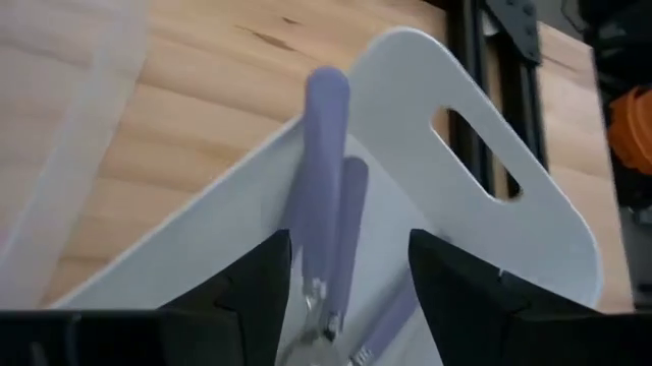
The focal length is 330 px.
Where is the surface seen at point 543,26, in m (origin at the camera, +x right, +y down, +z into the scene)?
(0.218, -0.156, 0.323)

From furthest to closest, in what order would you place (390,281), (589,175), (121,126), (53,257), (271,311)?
1. (589,175)
2. (390,281)
3. (121,126)
4. (53,257)
5. (271,311)

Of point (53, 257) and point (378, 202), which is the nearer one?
point (53, 257)

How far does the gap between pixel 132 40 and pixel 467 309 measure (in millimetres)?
197

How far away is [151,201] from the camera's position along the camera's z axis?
0.158 m

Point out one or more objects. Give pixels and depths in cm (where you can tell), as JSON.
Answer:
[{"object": "white bin", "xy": [530, 229]}, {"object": "blue-handled spoon", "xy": [324, 173], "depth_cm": 13.8}]

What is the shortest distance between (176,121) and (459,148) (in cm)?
17.3

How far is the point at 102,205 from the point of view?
0.151m

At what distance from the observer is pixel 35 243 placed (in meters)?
0.138

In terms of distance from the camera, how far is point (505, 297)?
0.207 ft

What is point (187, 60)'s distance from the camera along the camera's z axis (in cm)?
18.2

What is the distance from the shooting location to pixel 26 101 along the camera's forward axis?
0.492 feet

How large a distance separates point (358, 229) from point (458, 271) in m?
0.111

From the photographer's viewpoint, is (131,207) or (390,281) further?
(390,281)

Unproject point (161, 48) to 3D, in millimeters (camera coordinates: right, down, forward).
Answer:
(-88, -75, 178)

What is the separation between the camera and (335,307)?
0.560ft

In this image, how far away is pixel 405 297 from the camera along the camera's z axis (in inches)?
7.32

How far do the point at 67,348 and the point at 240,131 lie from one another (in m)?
0.157
